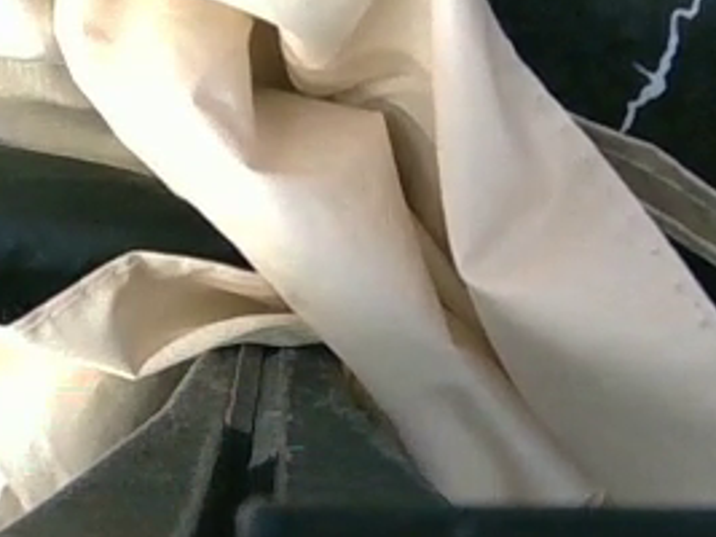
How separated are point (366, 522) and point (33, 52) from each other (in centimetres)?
9.0

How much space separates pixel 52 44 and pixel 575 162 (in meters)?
0.05

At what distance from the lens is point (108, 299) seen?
0.12 metres

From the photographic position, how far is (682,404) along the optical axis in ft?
0.31

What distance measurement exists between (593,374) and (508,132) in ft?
0.07

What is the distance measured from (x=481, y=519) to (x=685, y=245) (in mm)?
80

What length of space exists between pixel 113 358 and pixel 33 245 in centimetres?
1.5

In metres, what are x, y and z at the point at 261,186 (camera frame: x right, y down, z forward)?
(-0.009, -0.007, 0.105)

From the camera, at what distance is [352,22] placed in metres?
0.10

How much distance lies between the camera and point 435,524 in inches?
1.35

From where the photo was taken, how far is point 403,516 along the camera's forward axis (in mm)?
35

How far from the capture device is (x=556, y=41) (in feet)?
0.39

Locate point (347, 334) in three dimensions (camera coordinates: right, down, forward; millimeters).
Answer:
(-1, 6, 107)

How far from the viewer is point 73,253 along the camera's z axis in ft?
0.40

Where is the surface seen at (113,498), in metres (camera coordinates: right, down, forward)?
(-0.018, 0.017, 0.087)

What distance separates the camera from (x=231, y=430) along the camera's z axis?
0.11 meters

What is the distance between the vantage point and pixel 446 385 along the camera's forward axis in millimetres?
106
